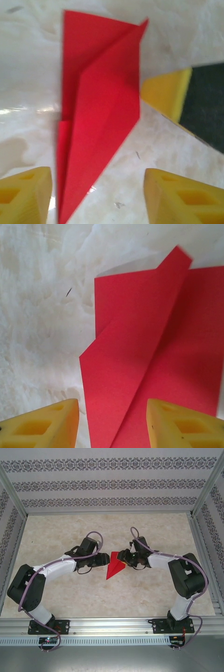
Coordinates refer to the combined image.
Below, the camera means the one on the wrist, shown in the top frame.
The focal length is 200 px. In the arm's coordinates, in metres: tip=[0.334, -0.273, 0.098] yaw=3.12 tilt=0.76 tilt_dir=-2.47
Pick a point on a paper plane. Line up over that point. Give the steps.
Paper plane: at (100, 108)
Where the gripper would land: (37, 146)
Error right in the picture: about 0.059 m
Error up in the picture: about 0.031 m
Picture right, in the arm's axes = (cos(yaw), sin(yaw)) = (cos(3.12), sin(3.12)) = (-1.000, 0.022)
Picture up, in the arm's axes = (-sin(yaw), cos(yaw)) = (-0.022, -1.000)
Move = error right * picture right + error up * picture up = 0.059 * (-1.000, 0.022) + 0.031 * (-0.022, -1.000) = (-0.060, -0.030) m
Goal = tip + move = (0.334, -0.273) + (-0.060, -0.030) = (0.274, -0.303) m
Length of the move = sqrt((-0.060)^2 + (-0.030)^2) = 0.067 m
Already lined up (within 0.02 m)? 0.067 >= 0.02, so no
